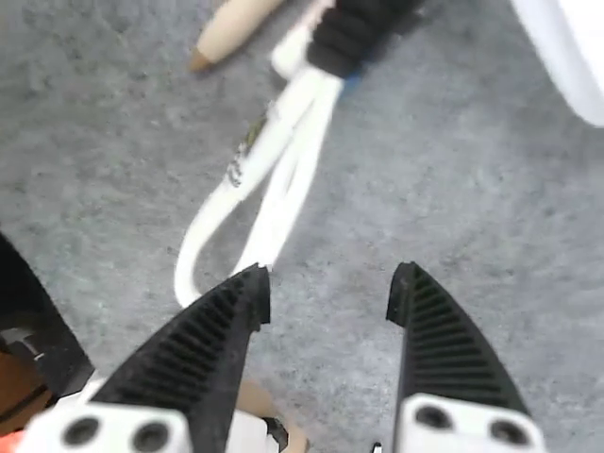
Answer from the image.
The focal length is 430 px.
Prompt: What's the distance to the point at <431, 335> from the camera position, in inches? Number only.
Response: 3.9

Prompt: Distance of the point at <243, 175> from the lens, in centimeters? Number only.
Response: 12.7

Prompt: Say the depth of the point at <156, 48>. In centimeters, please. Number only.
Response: 13.8

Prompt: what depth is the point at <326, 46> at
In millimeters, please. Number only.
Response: 113

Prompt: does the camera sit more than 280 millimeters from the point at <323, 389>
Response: Nope.

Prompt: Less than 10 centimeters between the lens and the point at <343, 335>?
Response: Nope.

